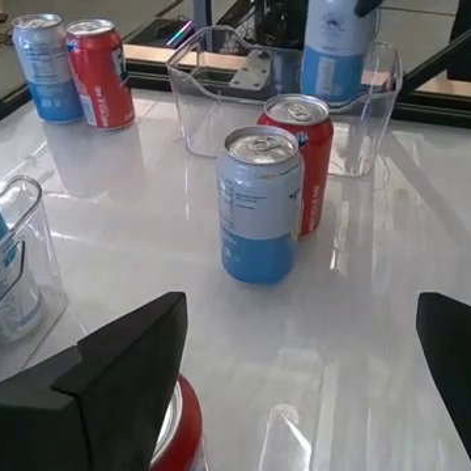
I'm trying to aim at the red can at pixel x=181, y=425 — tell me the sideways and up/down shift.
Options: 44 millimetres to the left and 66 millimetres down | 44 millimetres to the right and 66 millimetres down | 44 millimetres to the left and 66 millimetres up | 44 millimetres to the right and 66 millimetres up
44 millimetres to the left and 66 millimetres down
